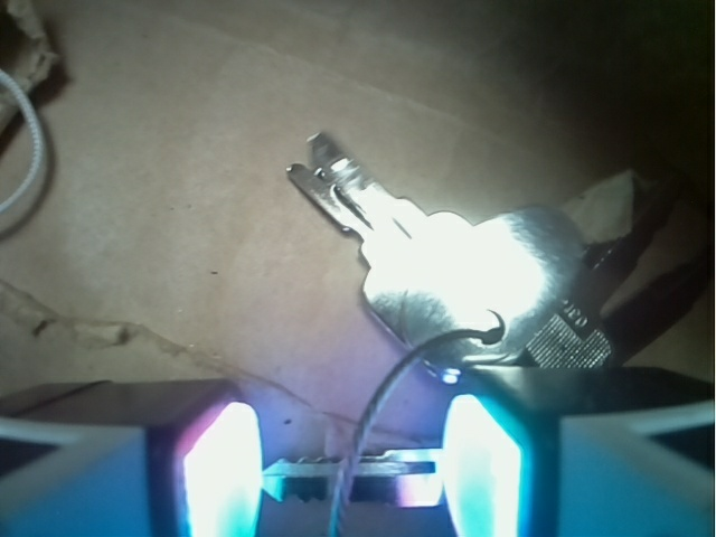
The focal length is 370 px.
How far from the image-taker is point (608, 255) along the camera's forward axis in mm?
70

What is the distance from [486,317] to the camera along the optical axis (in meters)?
0.067

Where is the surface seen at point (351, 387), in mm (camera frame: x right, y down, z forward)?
(2, 21, 69)

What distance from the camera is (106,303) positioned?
0.064m

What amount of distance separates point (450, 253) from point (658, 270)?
0.148ft

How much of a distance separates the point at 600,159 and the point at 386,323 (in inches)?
2.27

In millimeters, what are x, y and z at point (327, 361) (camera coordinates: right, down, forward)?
(-2, 16, 69)

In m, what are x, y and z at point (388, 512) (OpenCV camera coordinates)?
(0.009, 0.044, 0.066)

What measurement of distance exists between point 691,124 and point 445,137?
5.4 cm

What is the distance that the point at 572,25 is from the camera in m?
0.068

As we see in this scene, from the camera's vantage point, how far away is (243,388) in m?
0.066

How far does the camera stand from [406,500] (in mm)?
64

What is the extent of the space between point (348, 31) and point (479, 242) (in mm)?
50

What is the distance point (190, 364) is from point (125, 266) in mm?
21

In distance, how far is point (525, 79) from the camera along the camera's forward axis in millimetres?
74

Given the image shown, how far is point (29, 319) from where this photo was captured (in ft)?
0.203

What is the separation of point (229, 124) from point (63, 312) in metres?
0.046

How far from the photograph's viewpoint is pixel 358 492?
0.065 meters
